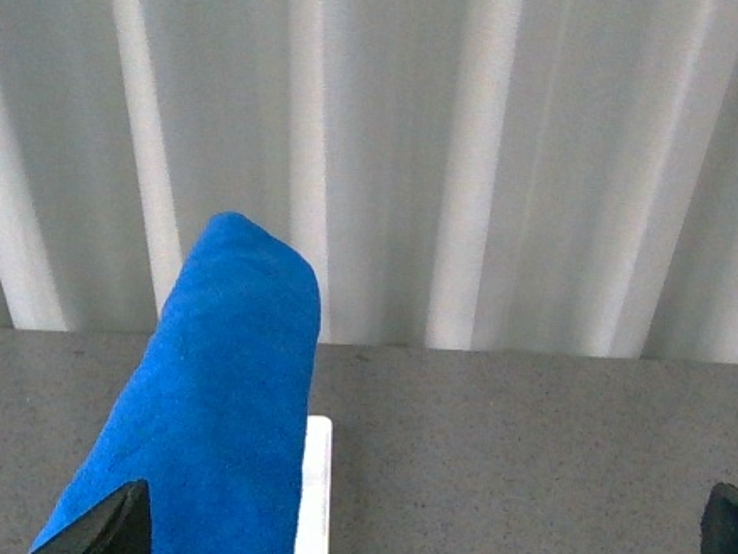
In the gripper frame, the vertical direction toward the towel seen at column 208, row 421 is down.
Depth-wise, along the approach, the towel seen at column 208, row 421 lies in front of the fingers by 6.6 in.
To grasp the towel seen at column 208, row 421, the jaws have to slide left.
